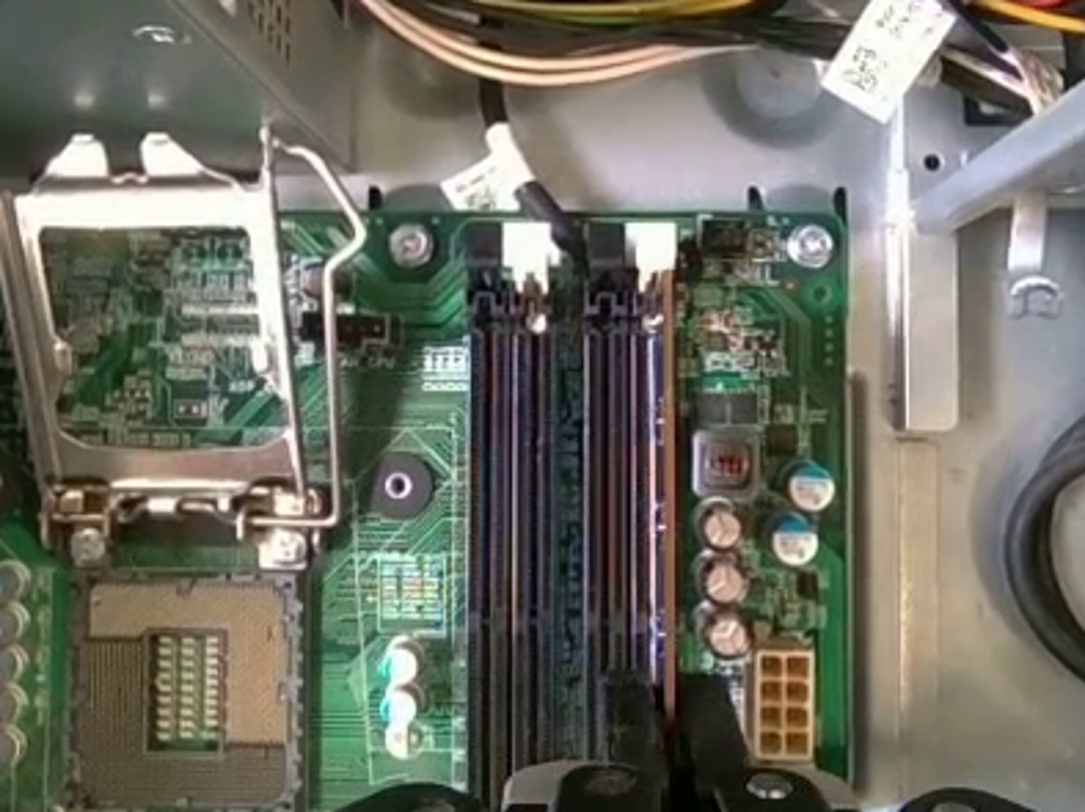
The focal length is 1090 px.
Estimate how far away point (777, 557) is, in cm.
18.7
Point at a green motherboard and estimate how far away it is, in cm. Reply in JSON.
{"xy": [425, 527], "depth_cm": 19.6}
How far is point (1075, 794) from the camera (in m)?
0.20
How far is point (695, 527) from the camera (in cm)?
18.8
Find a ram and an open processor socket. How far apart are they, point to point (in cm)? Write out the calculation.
Ram: pixel (656, 650), depth: about 18.2 cm
Open processor socket: pixel (191, 672), depth: about 19.4 cm
Offset across the image: about 8.3 cm
Depth offset = 19.4 - 18.2 = 1.2 cm
Distance = sqrt(offset across the image^2 + depth offset^2) = sqrt(8.3^2 + 1.2^2) = 8.4 cm
